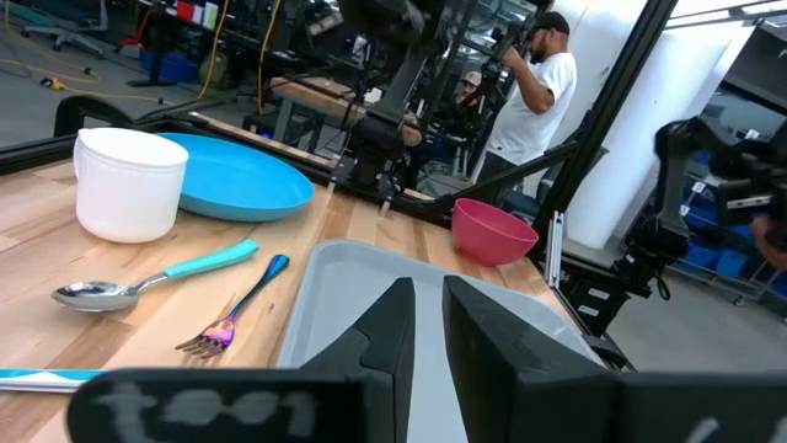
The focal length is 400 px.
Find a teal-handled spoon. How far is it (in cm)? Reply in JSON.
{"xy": [86, 295], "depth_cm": 28.4}
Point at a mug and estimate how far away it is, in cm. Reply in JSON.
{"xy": [129, 161], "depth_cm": 34.6}
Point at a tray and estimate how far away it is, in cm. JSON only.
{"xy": [353, 270], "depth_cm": 49.2}
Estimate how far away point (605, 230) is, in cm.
400.9
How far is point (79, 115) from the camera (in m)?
0.585
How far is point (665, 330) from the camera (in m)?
2.928
